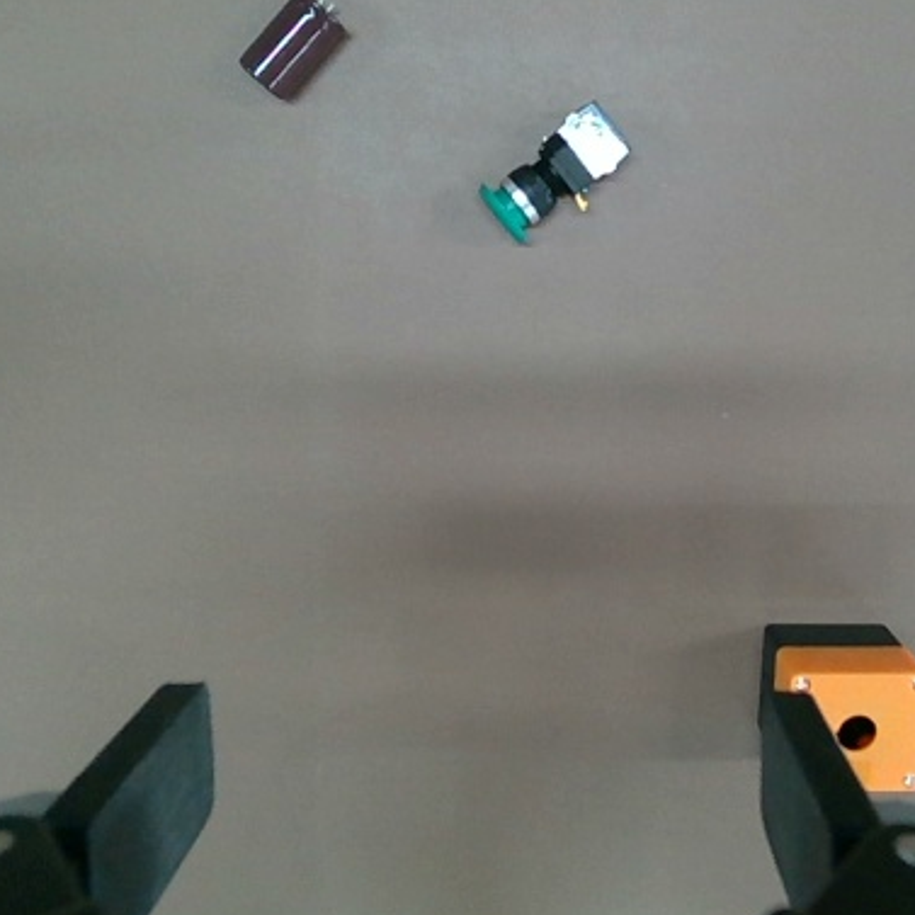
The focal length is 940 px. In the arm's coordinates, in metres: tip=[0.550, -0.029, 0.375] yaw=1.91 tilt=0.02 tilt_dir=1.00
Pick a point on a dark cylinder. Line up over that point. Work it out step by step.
Dark cylinder: at (290, 40)
Where the gripper would land: (522, 383)
Offset right in the image ≈ -0.116 m
Offset up in the image ≈ 0.185 m
Image right, in the arm's axes = (cos(yaw), sin(yaw)) = (cos(1.91), sin(1.91)) = (-0.333, 0.943)
Image up, in the arm's axes = (-sin(yaw), cos(yaw)) = (-0.943, -0.333)
Move = offset right × image right + offset up × image up = -0.116 × (-0.333, 0.943) + 0.185 × (-0.943, -0.333) = (-0.136, -0.171) m
Target = tip + move = (0.550, -0.029) + (-0.136, -0.171) = (0.414, -0.200) m
Length of the move = √((-0.136)² + (-0.171)²) = 0.218 m
Already lined up (within 0.02 m)? 0.218 ≥ 0.02, so no
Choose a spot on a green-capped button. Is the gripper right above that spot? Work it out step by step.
Green-capped button: at (547, 183)
Where the gripper would land: (522, 383)
Offset right in the image ≈ 0.016 m
Offset up in the image ≈ 0.111 m
Image right, in the arm's axes = (cos(yaw), sin(yaw)) = (cos(1.91), sin(1.91)) = (-0.333, 0.943)
Image up, in the arm's axes = (-sin(yaw), cos(yaw)) = (-0.943, -0.333)
Move = offset right × image right + offset up × image up = 0.016 × (-0.333, 0.943) + 0.111 × (-0.943, -0.333) = (-0.110, -0.022) m
Target = tip + move = (0.550, -0.029) + (-0.110, -0.022) = (0.440, -0.051) m
Length of the move = √((-0.110)² + (-0.022)²) = 0.112 m
Lined up (within 0.02 m)? 0.112 ≥ 0.02, so no
